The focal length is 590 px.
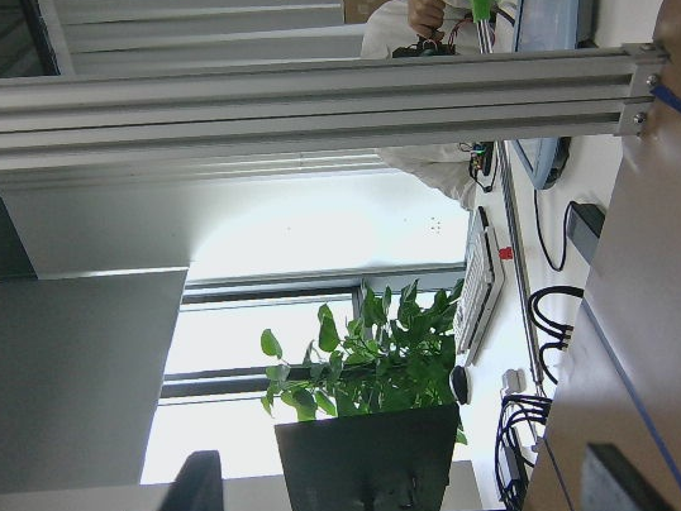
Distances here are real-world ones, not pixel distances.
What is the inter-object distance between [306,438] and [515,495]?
1.391 ft

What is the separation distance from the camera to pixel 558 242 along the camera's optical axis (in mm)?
860

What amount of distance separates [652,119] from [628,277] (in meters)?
0.141

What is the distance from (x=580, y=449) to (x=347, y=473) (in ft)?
1.824

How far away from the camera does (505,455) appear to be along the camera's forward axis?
1.153 meters

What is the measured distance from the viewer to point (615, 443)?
557mm

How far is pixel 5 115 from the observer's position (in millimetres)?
424

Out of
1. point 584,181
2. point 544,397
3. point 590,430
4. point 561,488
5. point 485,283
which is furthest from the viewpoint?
point 485,283

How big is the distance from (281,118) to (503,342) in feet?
2.957

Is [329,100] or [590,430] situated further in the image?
[590,430]

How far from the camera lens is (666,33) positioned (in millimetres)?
421

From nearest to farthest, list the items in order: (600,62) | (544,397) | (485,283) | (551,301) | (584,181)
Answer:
(600,62) < (584,181) < (544,397) < (551,301) < (485,283)

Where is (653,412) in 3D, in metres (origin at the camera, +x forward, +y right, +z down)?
(0.485, 0.261, 0.131)

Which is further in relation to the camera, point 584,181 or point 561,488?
point 584,181

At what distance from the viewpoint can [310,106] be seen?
429 millimetres

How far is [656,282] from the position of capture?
1.530ft

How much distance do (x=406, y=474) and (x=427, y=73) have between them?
895mm

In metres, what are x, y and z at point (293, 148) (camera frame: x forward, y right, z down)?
(0.449, -0.036, -0.082)

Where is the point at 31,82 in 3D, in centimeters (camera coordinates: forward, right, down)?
(42.4, -22.1, -12.4)

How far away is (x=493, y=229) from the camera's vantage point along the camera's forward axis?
3.937ft

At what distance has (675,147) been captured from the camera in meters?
0.425

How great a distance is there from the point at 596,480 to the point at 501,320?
3.623 ft

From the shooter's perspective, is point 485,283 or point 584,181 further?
point 485,283
